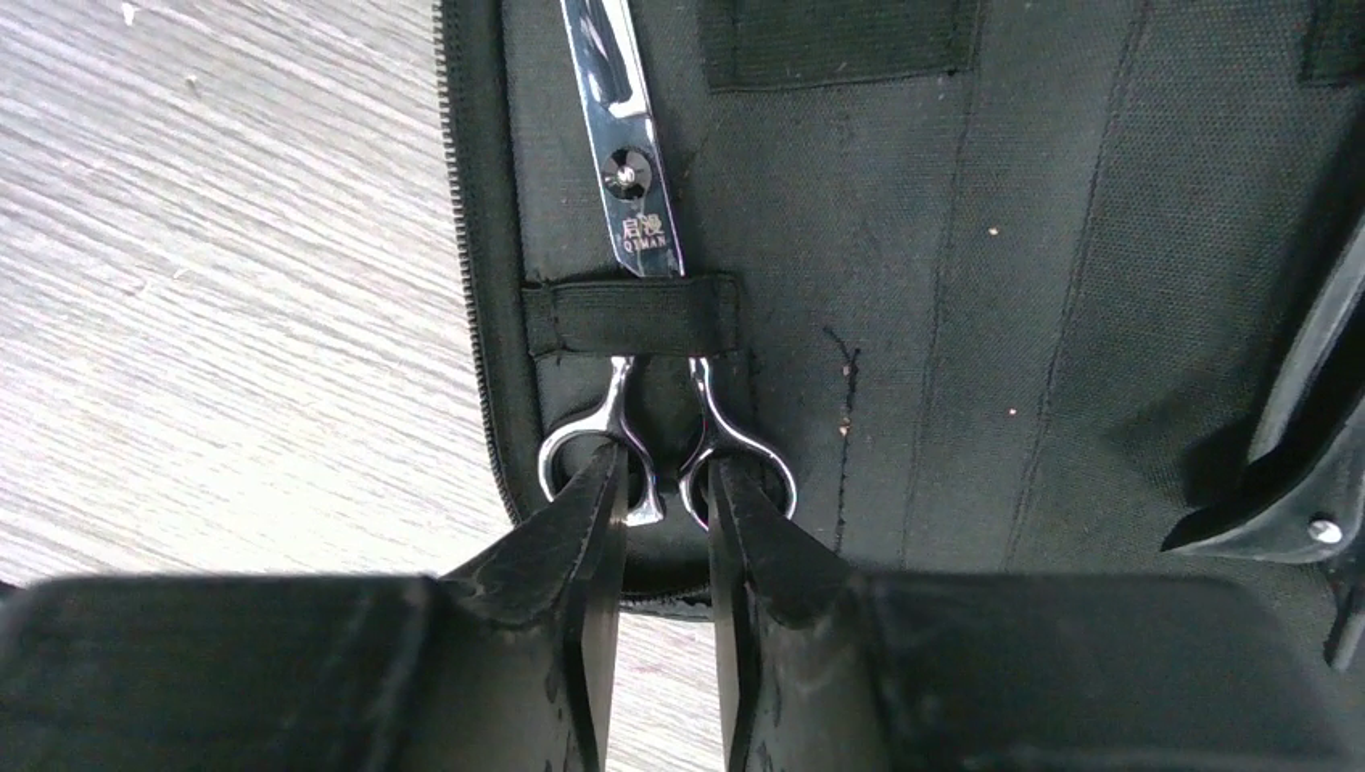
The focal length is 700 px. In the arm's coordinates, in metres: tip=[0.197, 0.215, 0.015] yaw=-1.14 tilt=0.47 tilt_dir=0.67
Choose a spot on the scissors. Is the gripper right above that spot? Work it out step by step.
Scissors: at (609, 68)
Where the gripper would land: (672, 466)
Gap right in the image ≈ -0.009 m
Gap up in the image ≈ 0.078 m
Image right, in the arm's axes = (cos(yaw), sin(yaw)) = (cos(-1.14), sin(-1.14)) = (0.418, -0.909)
Image up, in the arm's axes = (-sin(yaw), cos(yaw)) = (0.909, 0.418)
Move = gap right × image right + gap up × image up = -0.009 × (0.418, -0.909) + 0.078 × (0.909, 0.418) = (0.067, 0.041) m
Goal = tip + move = (0.197, 0.215) + (0.067, 0.041) = (0.264, 0.256) m
Distance to move = √(0.067² + 0.041²) = 0.079 m
Lined up (within 0.02 m)? 0.079 ≥ 0.02, so no
